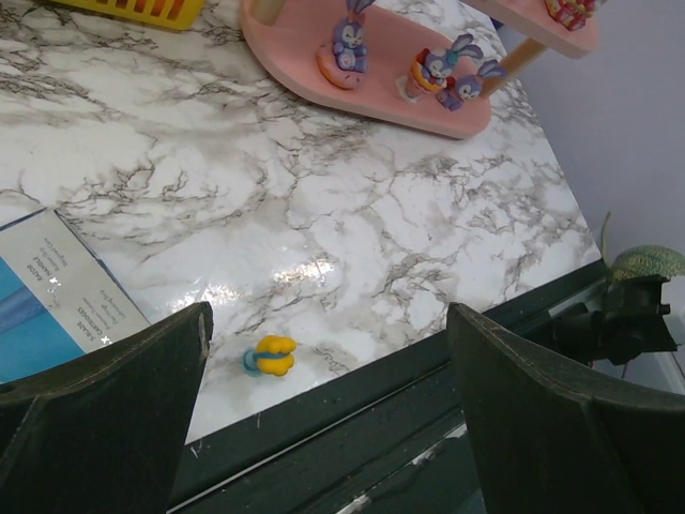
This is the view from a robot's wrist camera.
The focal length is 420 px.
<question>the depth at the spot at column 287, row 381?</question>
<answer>360 mm</answer>
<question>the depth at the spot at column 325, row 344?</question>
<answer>392 mm</answer>
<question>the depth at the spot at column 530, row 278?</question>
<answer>605 mm</answer>
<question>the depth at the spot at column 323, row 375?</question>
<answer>381 mm</answer>
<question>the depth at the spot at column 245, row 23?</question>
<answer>434 mm</answer>
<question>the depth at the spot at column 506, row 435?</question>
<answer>96 mm</answer>
